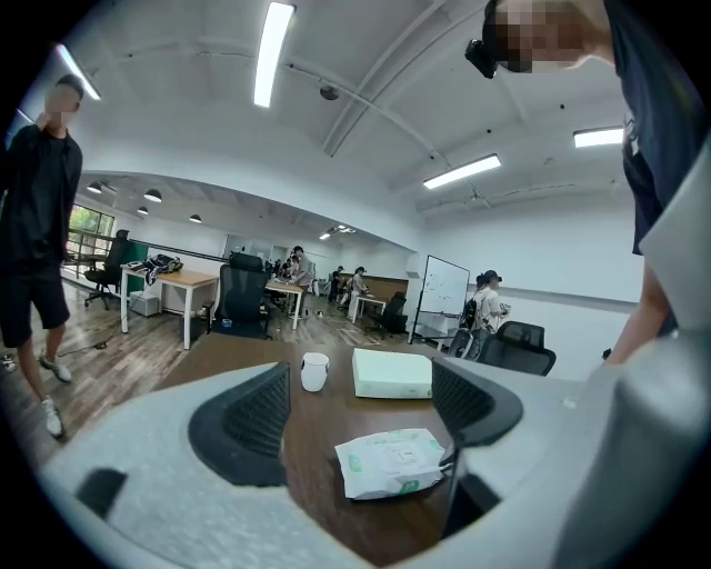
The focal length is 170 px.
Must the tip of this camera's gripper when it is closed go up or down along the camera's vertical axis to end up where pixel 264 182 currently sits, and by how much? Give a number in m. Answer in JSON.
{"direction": "up", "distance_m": 1.749}

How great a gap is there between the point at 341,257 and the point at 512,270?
4544 millimetres

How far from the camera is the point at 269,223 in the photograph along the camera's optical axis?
14.950ft

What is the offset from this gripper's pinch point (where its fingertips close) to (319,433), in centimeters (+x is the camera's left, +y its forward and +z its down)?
(9.4, 16.6, 26.7)

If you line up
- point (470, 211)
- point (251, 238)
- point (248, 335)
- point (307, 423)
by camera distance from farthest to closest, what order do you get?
point (251, 238) > point (470, 211) > point (248, 335) > point (307, 423)

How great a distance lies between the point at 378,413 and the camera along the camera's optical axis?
14.71 inches

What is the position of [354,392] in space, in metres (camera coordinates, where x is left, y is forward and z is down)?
(0.016, 0.452, 0.335)

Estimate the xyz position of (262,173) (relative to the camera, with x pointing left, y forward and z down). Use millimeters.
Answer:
(1671, 2336, -1862)

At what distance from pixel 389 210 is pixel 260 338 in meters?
3.492

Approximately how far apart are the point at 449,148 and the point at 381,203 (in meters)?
1.761

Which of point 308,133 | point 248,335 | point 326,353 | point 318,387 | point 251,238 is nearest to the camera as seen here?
point 318,387

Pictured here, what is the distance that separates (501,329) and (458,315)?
7.223 ft

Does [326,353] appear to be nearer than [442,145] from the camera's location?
Yes

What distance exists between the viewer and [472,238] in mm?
3100

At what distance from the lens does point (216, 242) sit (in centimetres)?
409.8

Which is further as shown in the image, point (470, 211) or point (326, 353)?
point (470, 211)

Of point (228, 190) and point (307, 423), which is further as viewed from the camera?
point (228, 190)

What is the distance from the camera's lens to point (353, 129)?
7.030 feet

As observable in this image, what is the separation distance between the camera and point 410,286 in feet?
14.090

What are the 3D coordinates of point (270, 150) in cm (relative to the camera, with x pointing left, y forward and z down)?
(160.5, 232.2, -236.1)

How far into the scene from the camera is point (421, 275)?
13.152ft

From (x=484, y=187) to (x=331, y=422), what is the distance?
3.876 meters

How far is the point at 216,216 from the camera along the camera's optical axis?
3821 millimetres

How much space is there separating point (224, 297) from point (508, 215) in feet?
15.150

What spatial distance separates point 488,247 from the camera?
2811 mm

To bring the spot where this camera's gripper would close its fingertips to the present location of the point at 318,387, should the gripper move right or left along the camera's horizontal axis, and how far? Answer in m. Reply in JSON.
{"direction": "left", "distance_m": 0.128}

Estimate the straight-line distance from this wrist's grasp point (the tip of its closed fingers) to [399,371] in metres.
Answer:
0.480
